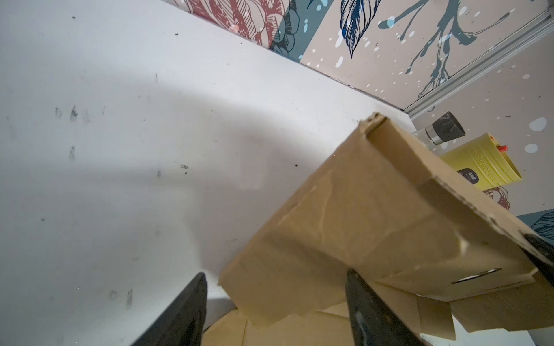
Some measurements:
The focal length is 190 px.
Query: From where the camera is, is the spot at [346, 98] the more distant one compared to the spot at [300, 121]?
Result: Yep.
Query: Roughly how far is the spot at [346, 98] from the spot at [300, 121] in the actual scene?
Result: About 216 mm apart.
Query: What's the range from the camera to the spot at [136, 38]?
Result: It's roughly 239 mm from the lens.
Query: please estimate depth for the spot at [144, 99]
Result: Somewhere near 212 mm.
Query: What's the 3D distance the spot at [51, 261] to the spot at [144, 99]?
Result: I'd say 153 mm.
Query: Which is at a greater distance from the camera, the spot at [223, 179] or the spot at [51, 261]?
Result: the spot at [223, 179]
